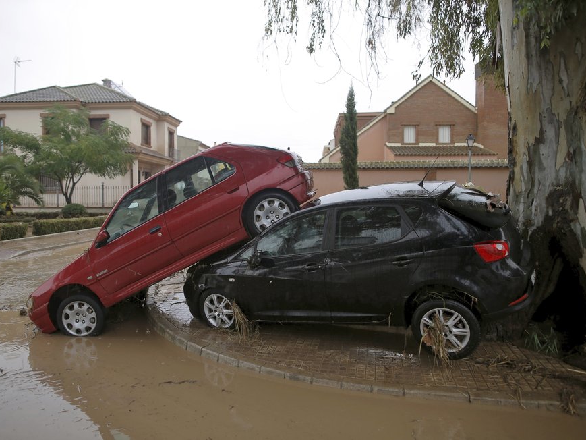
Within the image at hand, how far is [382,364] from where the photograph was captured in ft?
15.2

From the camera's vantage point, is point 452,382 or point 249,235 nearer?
point 452,382

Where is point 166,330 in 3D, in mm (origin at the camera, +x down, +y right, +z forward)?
(1438, -1654, 5847)

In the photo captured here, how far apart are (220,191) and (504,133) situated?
114ft

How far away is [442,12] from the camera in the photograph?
28.4 ft

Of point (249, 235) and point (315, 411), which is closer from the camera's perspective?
point (315, 411)

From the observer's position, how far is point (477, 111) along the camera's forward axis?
36091 millimetres

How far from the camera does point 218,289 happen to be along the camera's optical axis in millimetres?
5448

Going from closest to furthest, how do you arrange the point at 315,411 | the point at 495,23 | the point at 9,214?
the point at 315,411
the point at 495,23
the point at 9,214

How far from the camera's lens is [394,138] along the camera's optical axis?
35.6 meters

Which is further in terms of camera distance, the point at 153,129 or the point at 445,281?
the point at 153,129

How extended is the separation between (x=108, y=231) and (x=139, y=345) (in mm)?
1531

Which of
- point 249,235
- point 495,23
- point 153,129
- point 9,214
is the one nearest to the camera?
point 249,235

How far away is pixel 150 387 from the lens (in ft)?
14.3

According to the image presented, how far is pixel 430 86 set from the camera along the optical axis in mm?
36000

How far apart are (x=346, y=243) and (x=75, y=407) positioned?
119 inches

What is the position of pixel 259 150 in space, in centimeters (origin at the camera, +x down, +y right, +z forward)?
(-90, -44, 583)

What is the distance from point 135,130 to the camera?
107 ft

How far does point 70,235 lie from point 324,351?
1646 cm

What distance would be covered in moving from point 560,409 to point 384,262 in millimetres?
1882

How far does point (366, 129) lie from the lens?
3722 cm

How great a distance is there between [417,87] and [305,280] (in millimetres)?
34988

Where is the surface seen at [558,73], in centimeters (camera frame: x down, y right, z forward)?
(-151, 274, 473)
